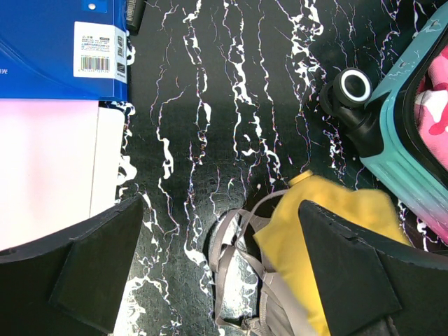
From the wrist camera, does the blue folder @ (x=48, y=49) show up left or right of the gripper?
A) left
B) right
A
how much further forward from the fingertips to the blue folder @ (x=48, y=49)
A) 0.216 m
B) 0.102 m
A
